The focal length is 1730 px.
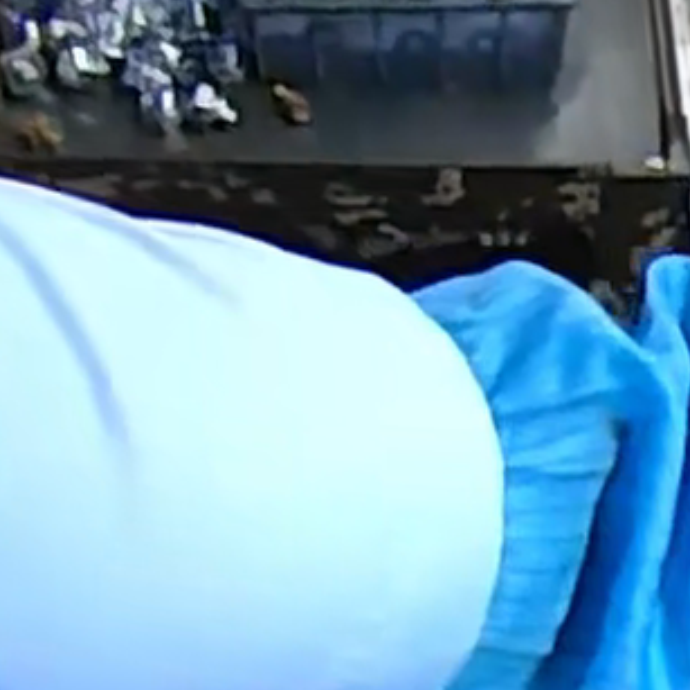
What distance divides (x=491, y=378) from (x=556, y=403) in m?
0.013

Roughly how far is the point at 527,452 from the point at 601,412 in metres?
0.015

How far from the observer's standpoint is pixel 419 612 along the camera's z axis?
0.939ft

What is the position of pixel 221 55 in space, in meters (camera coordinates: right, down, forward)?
(-0.054, -0.128, 0.761)

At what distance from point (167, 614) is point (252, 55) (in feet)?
1.671

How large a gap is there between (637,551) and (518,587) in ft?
0.072

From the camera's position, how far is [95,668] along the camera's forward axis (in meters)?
0.283

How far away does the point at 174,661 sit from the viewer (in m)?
0.285

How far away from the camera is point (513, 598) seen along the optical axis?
305mm

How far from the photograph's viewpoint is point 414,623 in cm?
28.7

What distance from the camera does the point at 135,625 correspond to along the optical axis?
27.8 cm

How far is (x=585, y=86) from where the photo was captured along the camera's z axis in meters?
0.777

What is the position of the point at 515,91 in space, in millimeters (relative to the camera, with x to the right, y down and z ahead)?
(76, -113, 768)

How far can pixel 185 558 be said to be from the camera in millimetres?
273

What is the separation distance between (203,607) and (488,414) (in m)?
0.062

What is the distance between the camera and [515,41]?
2.415 ft

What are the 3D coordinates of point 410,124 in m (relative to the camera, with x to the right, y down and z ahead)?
(0.029, -0.098, 0.764)

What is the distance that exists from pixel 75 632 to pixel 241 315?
0.058m
